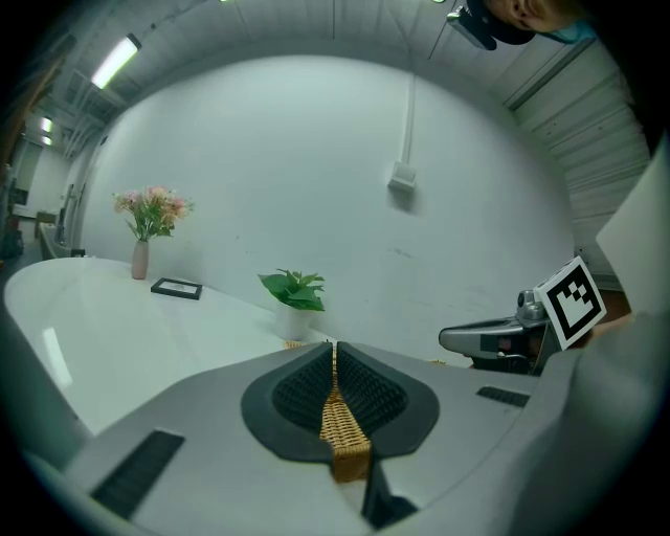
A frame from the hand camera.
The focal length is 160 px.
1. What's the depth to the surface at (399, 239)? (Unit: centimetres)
About 55.1 cm
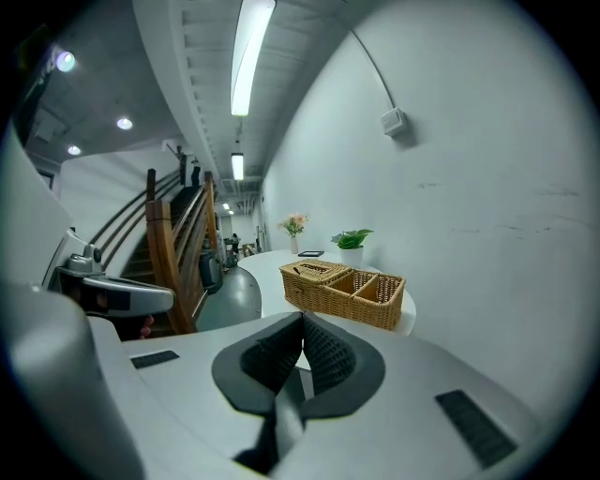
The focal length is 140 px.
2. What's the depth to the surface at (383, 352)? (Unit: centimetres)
About 5.1 cm
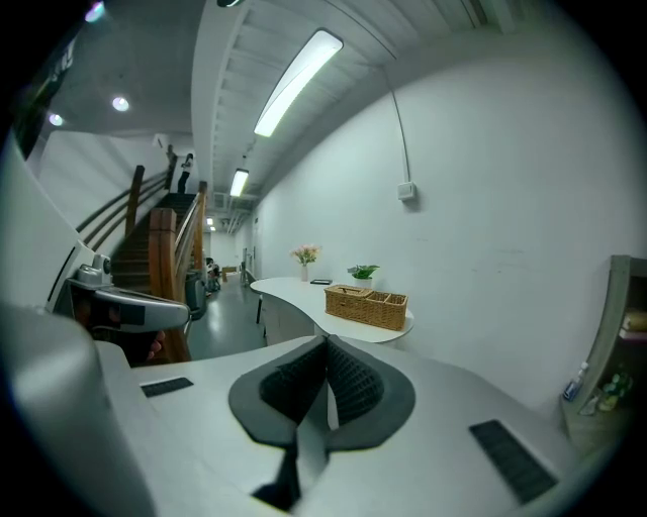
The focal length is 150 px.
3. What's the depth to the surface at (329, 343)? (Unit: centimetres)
About 10.2 cm
